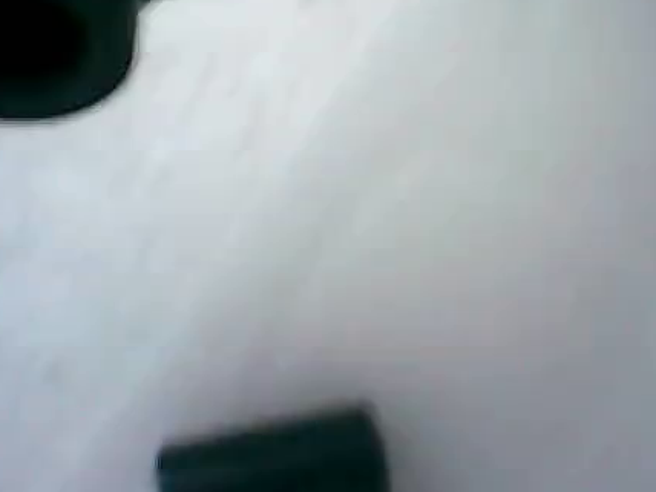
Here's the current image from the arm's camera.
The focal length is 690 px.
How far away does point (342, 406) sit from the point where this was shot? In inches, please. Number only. 10.4
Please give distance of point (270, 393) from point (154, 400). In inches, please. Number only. 1.6
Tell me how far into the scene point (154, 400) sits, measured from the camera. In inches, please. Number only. 10.0
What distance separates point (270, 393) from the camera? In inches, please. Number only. 10.2
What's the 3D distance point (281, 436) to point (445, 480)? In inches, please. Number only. 2.6
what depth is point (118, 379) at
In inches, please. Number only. 9.9
